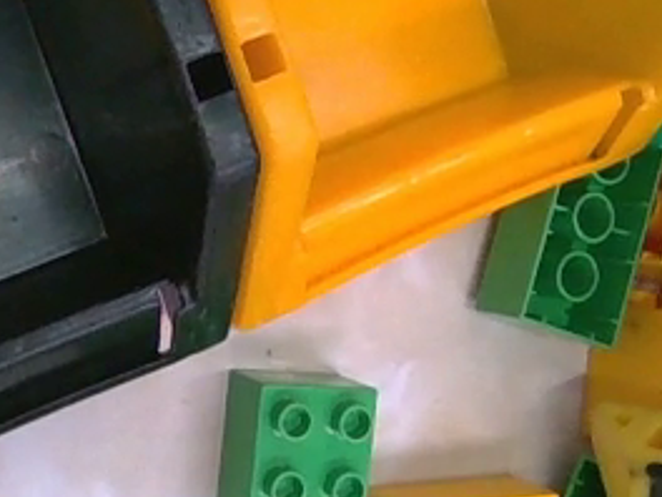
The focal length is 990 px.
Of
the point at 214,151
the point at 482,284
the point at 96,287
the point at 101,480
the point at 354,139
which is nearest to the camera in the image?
the point at 214,151

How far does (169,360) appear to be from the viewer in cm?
20.5

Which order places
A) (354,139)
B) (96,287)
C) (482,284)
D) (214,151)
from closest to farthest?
(214,151) < (96,287) < (354,139) < (482,284)

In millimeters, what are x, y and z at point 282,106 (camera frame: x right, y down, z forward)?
(-8, -24, 166)

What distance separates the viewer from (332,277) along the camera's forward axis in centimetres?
22.2

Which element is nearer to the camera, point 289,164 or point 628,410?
point 289,164

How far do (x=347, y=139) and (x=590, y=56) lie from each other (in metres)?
0.062

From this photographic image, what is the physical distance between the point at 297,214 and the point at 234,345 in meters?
0.075

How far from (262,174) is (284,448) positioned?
9.2 centimetres

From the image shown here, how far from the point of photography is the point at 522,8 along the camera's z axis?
268 mm

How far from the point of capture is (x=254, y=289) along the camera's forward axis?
0.662 ft

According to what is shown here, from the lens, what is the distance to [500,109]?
0.251 meters

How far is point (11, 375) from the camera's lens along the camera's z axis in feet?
0.599

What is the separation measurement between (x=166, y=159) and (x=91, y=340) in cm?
4.0

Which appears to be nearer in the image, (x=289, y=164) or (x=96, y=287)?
(x=289, y=164)

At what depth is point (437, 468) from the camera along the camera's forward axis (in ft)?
0.928

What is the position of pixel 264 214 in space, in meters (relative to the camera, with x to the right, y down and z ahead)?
(-0.012, -0.006, 0.179)

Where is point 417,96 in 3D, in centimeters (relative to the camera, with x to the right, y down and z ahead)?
(2.2, -4.0, 26.8)

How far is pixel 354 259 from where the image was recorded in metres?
0.225

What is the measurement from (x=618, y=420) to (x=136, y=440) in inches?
4.88

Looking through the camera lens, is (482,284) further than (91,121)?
Yes

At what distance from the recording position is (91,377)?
0.196 m

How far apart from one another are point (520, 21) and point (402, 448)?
0.117 meters
